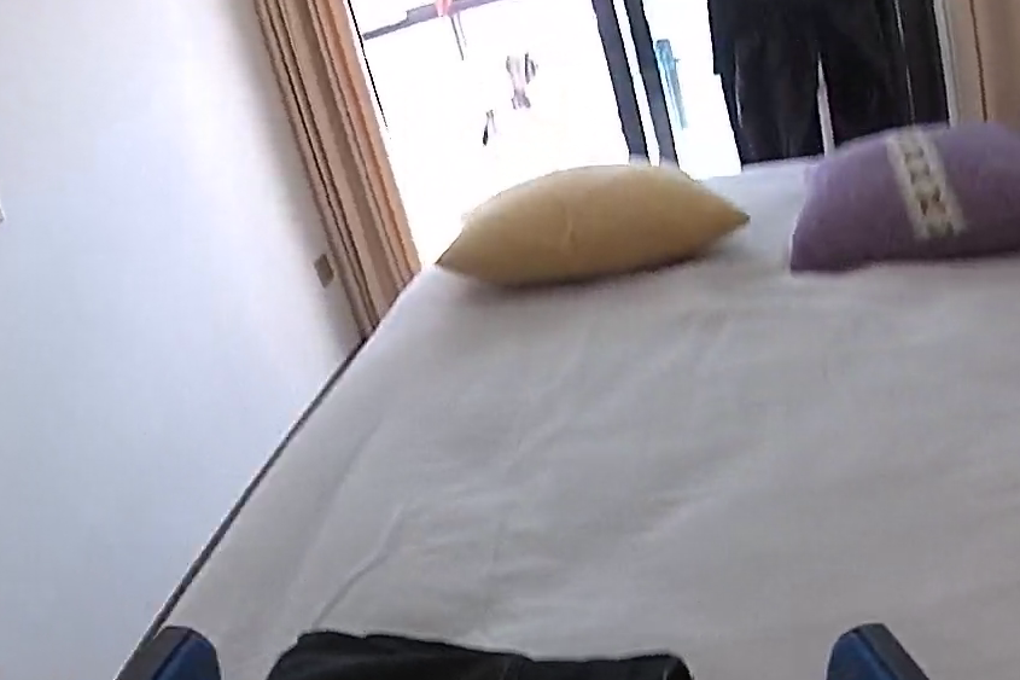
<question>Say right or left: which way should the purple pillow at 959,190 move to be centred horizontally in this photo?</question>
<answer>left</answer>
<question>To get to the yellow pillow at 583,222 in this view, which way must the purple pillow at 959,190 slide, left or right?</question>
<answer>left</answer>
